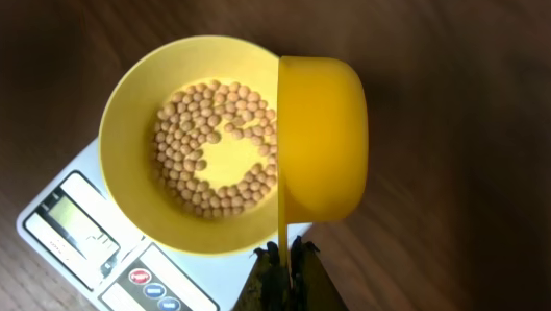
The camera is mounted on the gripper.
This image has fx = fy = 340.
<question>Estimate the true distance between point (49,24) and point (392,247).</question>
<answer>32.4 centimetres</answer>
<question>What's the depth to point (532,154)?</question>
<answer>30.1 centimetres</answer>
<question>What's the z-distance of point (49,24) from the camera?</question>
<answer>25.6 centimetres</answer>
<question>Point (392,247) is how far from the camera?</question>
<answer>28.0 centimetres</answer>
